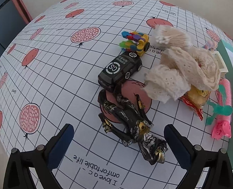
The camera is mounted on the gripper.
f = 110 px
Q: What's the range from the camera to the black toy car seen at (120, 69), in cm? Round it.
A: 13 centimeters
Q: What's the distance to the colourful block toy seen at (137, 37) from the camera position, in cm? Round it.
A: 14 centimeters
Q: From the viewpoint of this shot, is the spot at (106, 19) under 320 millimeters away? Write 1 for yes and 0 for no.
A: 1
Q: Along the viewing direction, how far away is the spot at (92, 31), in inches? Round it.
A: 9 inches
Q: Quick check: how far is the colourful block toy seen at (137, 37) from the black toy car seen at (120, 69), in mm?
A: 60 millimeters
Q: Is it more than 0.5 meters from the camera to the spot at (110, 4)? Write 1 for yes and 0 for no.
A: 0
